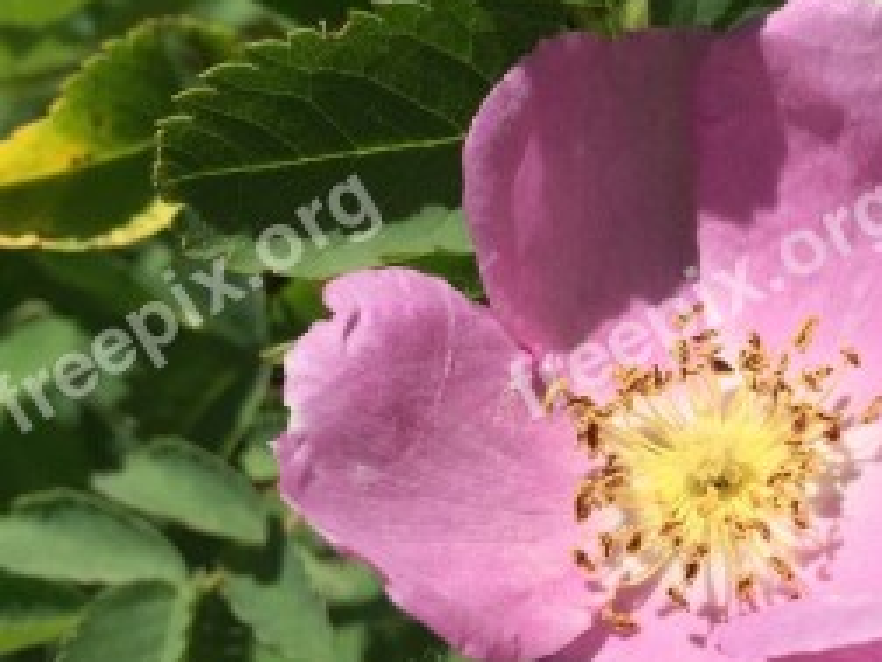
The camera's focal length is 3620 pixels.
> How much distance lies between the pink flower @ (712, 422) and the flower petal @ (862, 201), point to point (centimetres)? Leave out the unit.
2
> Depth of the surface at (708, 548) from the viewer (centimetres)? Leave out the unit.
21
> How far from the camera would you say the flower petal @ (862, 201) is (centimetres)? Leave out the unit.
20
